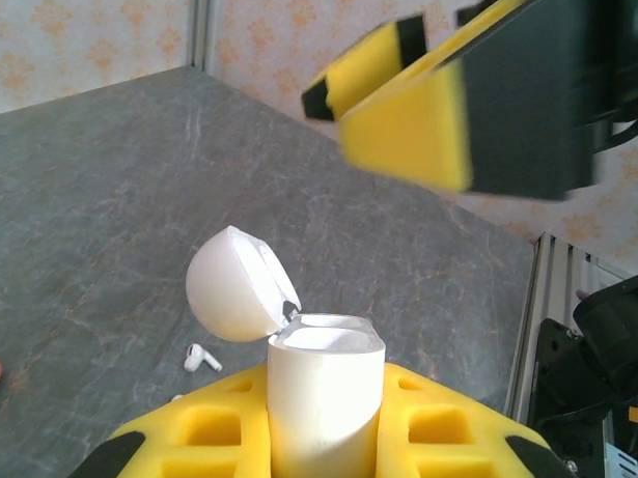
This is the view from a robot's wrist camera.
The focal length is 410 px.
closer: the point at column 145, row 373 or the white charging case at column 326, row 388 ... the white charging case at column 326, row 388
the point at column 371, row 269 depth value ... 50 centimeters
the point at column 622, row 223 vs the point at column 456, row 286 nearer camera ... the point at column 456, row 286
the point at column 444, row 437 z distance from camera ... 7 centimeters
the point at column 129, row 286 observed depth ... 39 centimeters
